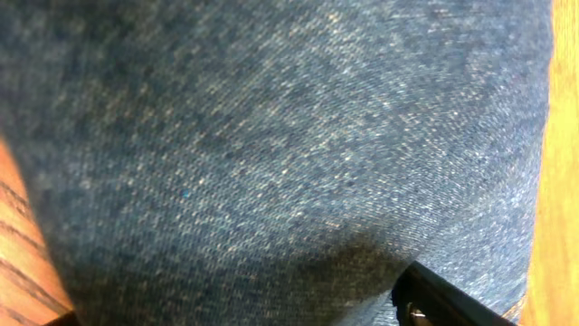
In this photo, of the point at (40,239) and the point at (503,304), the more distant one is the point at (503,304).
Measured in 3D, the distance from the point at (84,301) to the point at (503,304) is 0.152 meters.
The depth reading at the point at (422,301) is 0.080 meters.
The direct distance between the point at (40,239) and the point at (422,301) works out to 0.104 meters.
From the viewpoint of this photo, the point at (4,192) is 0.071 meters away.
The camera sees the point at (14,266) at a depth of 0.075 meters.
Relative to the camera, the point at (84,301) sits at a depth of 0.066 meters.
